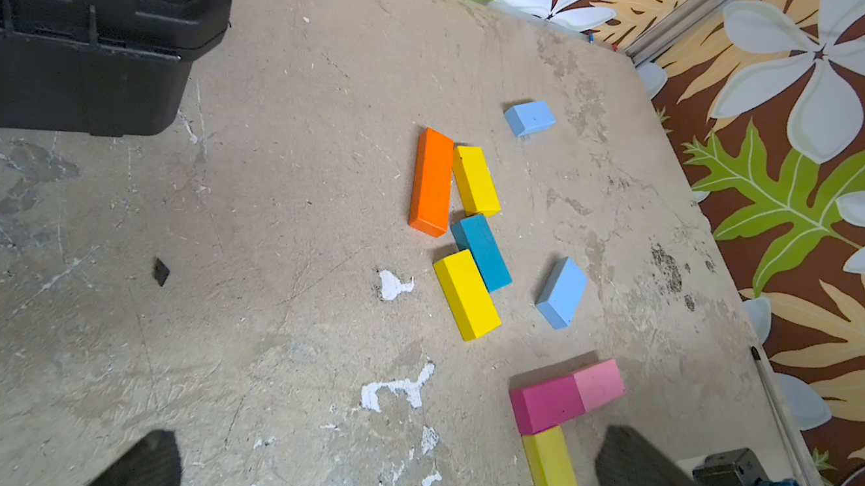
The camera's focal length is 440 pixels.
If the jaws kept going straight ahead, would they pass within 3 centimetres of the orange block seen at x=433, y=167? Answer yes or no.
No

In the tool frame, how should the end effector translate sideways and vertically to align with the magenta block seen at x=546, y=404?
Shift 11.3 centimetres to the right and 18.6 centimetres down.

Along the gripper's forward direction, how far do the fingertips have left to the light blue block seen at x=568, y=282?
About 26.5 centimetres along the axis.

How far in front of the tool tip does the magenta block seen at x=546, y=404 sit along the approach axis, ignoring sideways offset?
About 17.0 centimetres.

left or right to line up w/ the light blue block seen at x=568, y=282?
Right for the light blue block seen at x=568, y=282.

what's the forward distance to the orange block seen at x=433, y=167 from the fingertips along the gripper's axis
28.1 centimetres.

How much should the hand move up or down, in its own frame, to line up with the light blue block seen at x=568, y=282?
It's 15.0 centimetres down.

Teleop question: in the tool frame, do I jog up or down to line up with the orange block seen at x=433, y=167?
For pointing at the orange block seen at x=433, y=167, the required vertical shift in the tool frame is down.

